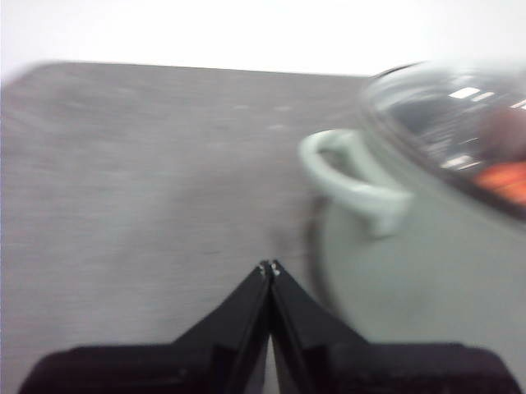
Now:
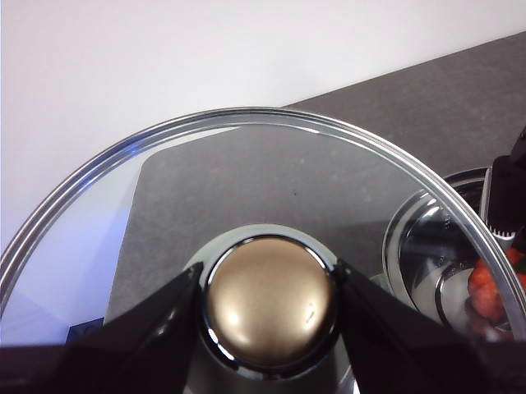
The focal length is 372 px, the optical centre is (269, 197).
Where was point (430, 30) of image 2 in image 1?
[397, 36]
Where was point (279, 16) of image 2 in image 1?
out of view
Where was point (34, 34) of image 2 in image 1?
out of view
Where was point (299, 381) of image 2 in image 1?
moved
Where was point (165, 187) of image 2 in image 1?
[40, 85]
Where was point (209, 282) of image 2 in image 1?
moved
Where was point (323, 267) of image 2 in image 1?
moved
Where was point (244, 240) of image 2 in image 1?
moved
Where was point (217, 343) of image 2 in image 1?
moved
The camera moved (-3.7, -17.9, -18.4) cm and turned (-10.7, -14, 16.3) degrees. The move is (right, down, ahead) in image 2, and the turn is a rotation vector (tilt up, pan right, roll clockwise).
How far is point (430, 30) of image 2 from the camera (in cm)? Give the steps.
Match in image 1: (397, 36)
Lens distortion: small
With the camera's turn undone = (397, 36) rotated by (10.7, 14, -16.3) degrees = (456, -134)
Shift in y = -134 - 30 = -164 px
Pixels from centre = -134 - 197 = -331 px
Depth = (focal length * move down - pixels from centre * move ahead) / shift = (372 * (-17.9) - (-331) * (-18.4)) / (-164) = (-6658.8 - 6090.4) / (-164) = -12749.2 / (-164) = 77.7 cm
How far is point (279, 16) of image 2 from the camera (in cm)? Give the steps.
Match in image 1: out of view, so can't triangulate
Depth: about 72.4 cm
